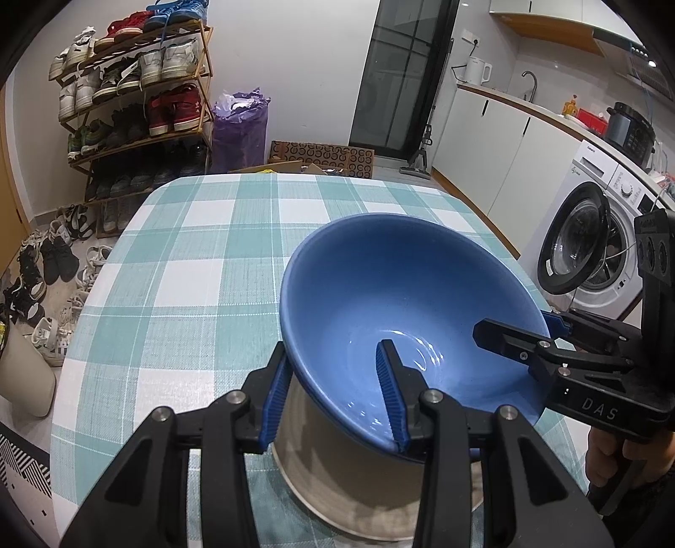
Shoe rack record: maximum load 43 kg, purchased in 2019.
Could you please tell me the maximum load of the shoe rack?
It is 43 kg.

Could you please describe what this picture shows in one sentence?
Black grippers are around a tilted blue bowl above a pale plate on a checked tablecloth, with a shoe rack, a purple bag and a kitchen area with a washing machine in the background.

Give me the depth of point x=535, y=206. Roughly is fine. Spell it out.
one hundred four centimetres

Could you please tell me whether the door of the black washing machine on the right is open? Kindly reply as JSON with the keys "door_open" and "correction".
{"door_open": true, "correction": "The washing machine is white, not black; only its round door is dark."}

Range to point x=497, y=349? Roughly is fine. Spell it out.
thirteen centimetres

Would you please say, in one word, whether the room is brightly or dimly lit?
Brightly

